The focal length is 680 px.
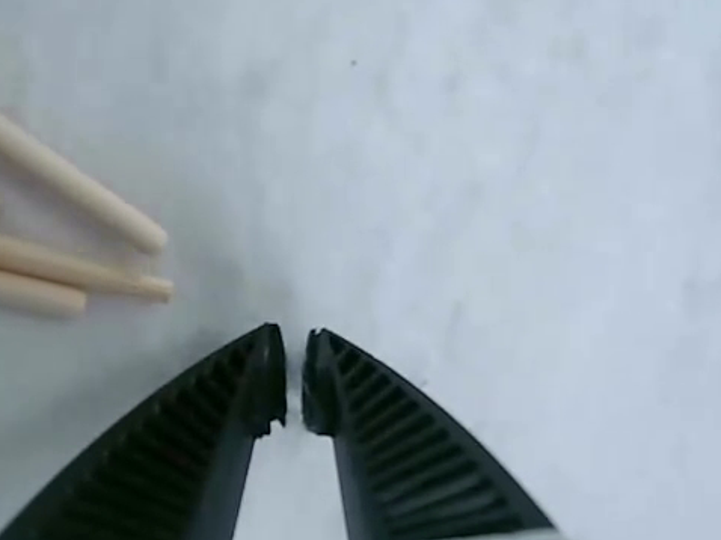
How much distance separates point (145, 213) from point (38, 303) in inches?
1.01

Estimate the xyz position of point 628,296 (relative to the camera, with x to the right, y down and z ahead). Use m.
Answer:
(0.067, 0.007, 0.179)

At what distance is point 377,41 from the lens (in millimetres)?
146

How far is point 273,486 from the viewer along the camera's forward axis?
6.12 inches

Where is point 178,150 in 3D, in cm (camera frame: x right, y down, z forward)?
(-3.5, -2.3, 13.1)

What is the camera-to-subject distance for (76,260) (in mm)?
124

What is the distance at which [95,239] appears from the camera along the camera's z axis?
0.413 ft

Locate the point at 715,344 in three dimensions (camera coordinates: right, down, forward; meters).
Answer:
(0.095, 0.020, 0.193)

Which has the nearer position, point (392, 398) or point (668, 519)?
point (392, 398)

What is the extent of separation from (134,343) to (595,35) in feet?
0.41

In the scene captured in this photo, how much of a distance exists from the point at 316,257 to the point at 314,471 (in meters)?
0.05

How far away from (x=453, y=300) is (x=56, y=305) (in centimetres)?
8.6

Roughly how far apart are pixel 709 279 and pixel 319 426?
0.401 feet

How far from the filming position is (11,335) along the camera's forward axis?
0.13m

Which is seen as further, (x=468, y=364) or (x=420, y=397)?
(x=468, y=364)

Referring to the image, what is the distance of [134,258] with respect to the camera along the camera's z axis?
13.0 centimetres

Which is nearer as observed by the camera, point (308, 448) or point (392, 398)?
point (392, 398)

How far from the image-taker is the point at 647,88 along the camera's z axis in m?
0.17

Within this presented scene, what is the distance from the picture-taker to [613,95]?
17.1 centimetres

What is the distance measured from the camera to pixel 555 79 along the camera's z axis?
0.539 ft

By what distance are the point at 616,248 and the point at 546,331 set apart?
0.03 metres
